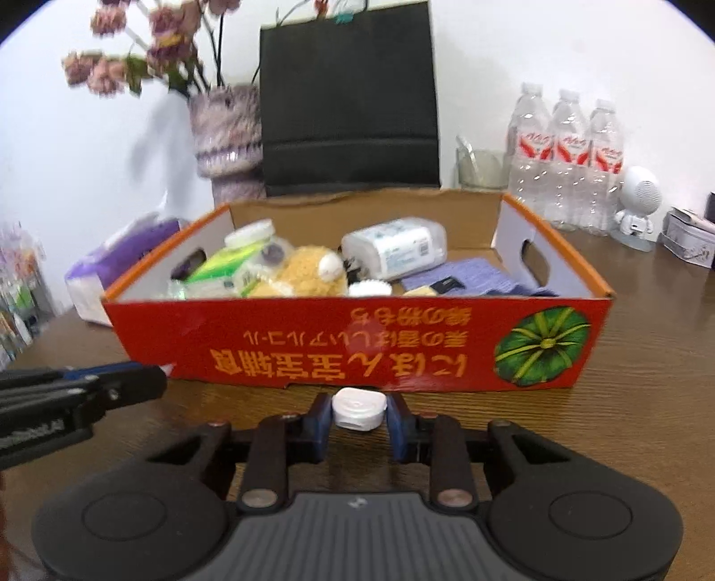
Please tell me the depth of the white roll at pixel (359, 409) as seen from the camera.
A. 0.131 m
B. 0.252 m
A
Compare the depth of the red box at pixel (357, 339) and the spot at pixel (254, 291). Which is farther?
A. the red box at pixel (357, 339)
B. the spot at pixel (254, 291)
B
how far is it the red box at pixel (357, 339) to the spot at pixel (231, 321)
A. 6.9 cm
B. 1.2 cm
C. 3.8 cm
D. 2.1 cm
A
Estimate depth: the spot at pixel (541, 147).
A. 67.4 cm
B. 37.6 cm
B
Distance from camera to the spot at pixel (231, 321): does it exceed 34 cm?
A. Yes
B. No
B
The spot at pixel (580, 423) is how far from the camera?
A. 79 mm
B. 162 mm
B
